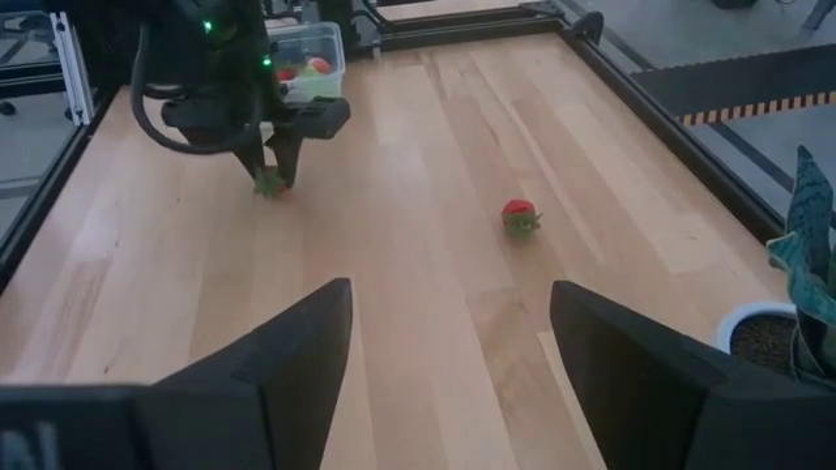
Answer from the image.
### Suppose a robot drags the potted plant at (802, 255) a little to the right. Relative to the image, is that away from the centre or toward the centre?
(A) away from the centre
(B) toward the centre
A

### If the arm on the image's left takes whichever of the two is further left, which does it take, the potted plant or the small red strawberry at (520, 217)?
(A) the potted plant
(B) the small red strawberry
B

